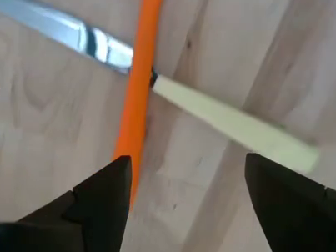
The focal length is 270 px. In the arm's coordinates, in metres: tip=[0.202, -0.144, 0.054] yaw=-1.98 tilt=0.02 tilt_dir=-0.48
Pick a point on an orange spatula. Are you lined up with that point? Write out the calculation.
Orange spatula: pixel (140, 73)
Spot straight below the gripper: (177, 112)
Error right in the picture ≈ -0.022 m
Error up in the picture ≈ 0.026 m
Picture right, in the arm's axes = (cos(yaw), sin(yaw)) = (cos(-1.98), sin(-1.98)) = (-0.398, -0.917)
Picture up, in the arm's axes = (-sin(yaw), cos(yaw)) = (0.917, -0.398)
Move = error right * picture right + error up * picture up = -0.022 * (-0.398, -0.917) + 0.026 * (0.917, -0.398) = (0.033, 0.010) m
Goal = tip + move = (0.202, -0.144) + (0.033, 0.010) = (0.235, -0.134) m
Distance to move = sqrt(0.033^2 + 0.010^2) = 0.034 m
Lined up (within 0.02 m)? 0.034 >= 0.02, so no
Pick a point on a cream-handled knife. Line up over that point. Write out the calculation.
Cream-handled knife: pixel (167, 98)
Spot straight below the gripper: (177, 112)
Error right in the picture ≈ -0.006 m
Error up in the picture ≈ 0.011 m
Picture right, in the arm's axes = (cos(yaw), sin(yaw)) = (cos(-1.98), sin(-1.98)) = (-0.398, -0.917)
Picture up, in the arm's axes = (-sin(yaw), cos(yaw)) = (0.917, -0.398)
Move = error right * picture right + error up * picture up = -0.006 * (-0.398, -0.917) + 0.011 * (0.917, -0.398) = (0.012, 0.001) m
Goal = tip + move = (0.202, -0.144) + (0.012, 0.001) = (0.214, -0.143) m
Distance to move = sqrt(0.012^2 + 0.001^2) = 0.012 m
Lined up before the move (within 0.02 m)? 0.012 < 0.02, so yes
